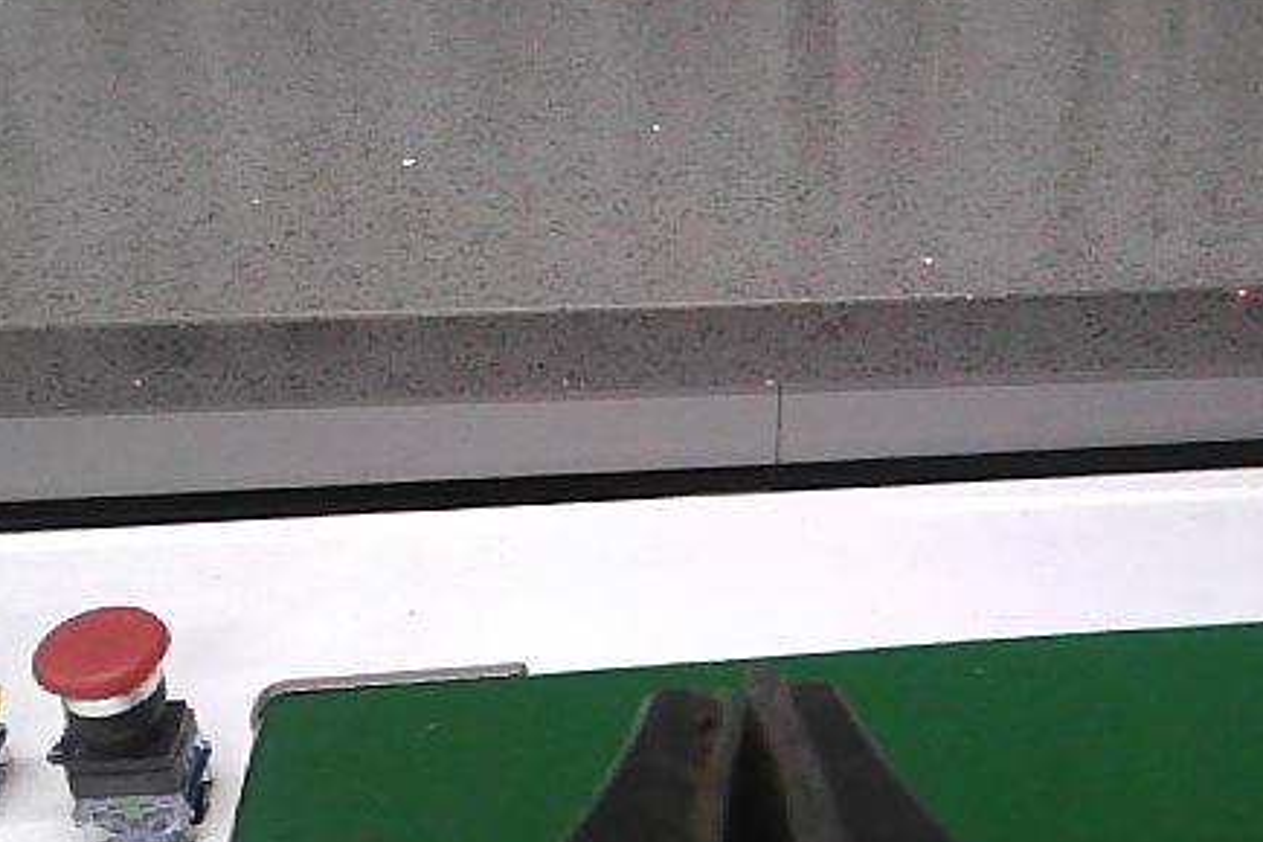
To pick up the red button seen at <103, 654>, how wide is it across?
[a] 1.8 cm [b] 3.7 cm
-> b
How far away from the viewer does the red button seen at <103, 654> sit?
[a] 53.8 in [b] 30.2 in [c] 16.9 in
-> c
